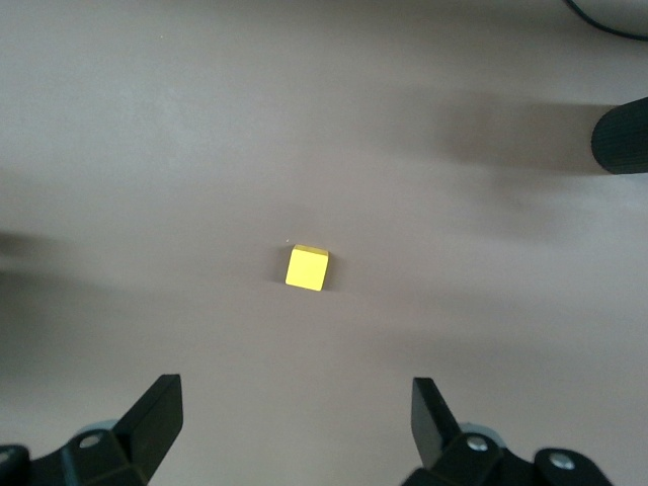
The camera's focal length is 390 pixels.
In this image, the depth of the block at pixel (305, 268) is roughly 527 millimetres.
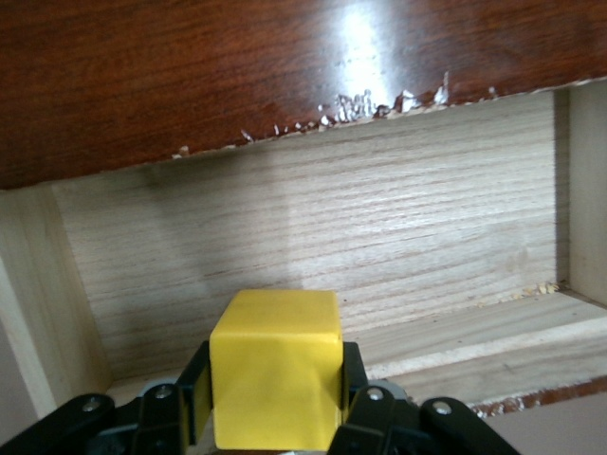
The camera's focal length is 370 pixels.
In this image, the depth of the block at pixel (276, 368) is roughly 134 millimetres.
